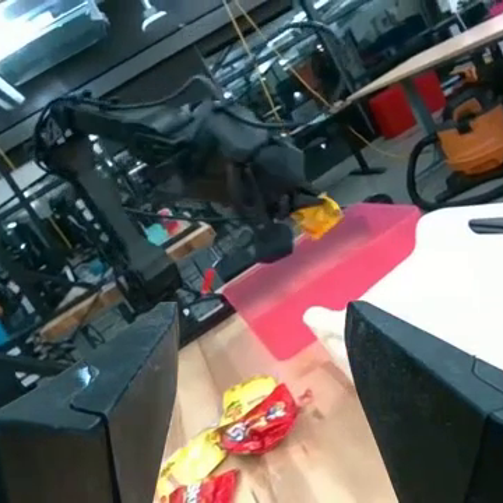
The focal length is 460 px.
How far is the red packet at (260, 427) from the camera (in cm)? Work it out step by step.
Actual span ≈ 7.4 cm
Endpoints: (229, 452), (293, 403)
Span in the image = √((293 − 229)² + (452 − 403)²) = 81 px
Depth = focal length × actual span ÷ span in the image = 460 × 7.4 ÷ 81 = 42.0 cm
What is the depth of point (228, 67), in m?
4.15
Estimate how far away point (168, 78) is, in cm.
406.3
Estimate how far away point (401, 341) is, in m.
0.09
